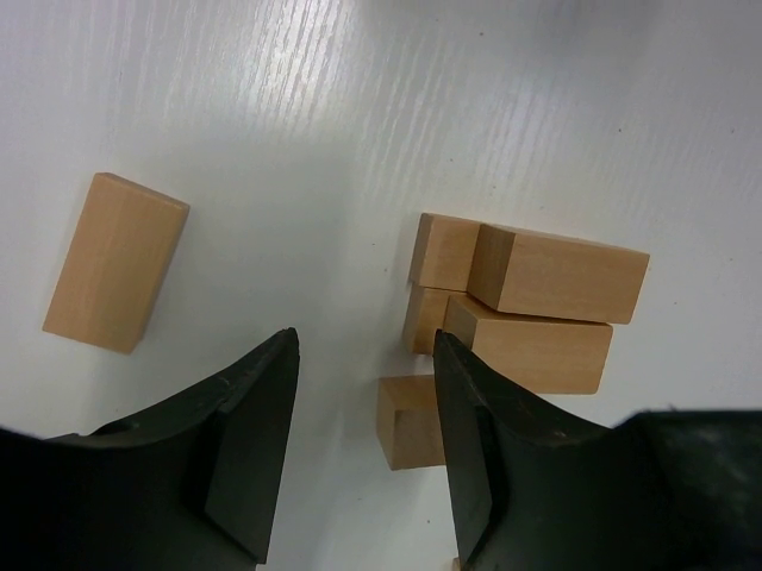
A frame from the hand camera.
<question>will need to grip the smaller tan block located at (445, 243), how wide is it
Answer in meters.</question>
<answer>Best guess: 0.020 m.</answer>
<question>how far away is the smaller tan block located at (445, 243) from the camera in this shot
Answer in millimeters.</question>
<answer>Approximately 159 mm.</answer>
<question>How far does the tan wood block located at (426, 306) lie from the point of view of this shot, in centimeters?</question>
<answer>Roughly 16.3 cm from the viewpoint.</answer>
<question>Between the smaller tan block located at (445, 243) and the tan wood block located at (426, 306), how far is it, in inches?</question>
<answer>Somewhere around 0.9 in.</answer>
